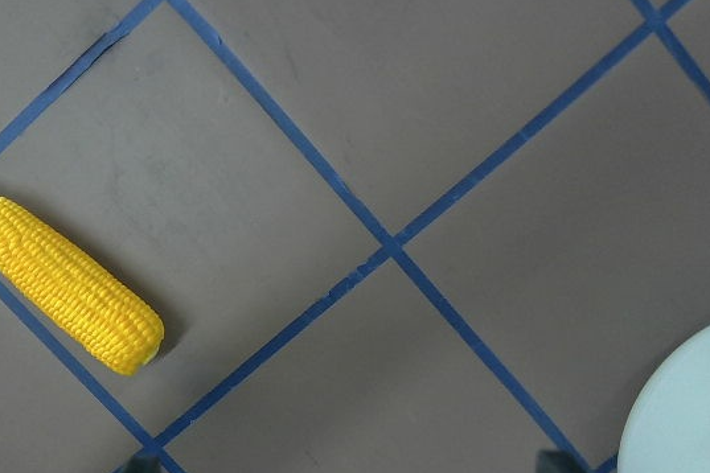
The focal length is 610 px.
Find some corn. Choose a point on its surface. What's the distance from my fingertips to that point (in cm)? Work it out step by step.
Where the fingertips would meet: at (343, 467), depth ~ 16.0 cm
Corn: at (61, 279), depth ~ 40.3 cm
Ahead = object depth - fingertip depth = 40.3 - 16.0 = 24.3 cm
Right of the fingertips ~ -16.8 cm
Down from the fingertips ~ -3.6 cm
Total distance = sqrt(ahead**2 + right**2 + down**2) = sqrt(24.3**2 + (-16.8)**2 + (-3.6)**2) = 29.8 cm
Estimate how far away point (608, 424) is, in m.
0.459
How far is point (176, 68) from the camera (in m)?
0.425
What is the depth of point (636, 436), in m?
0.420
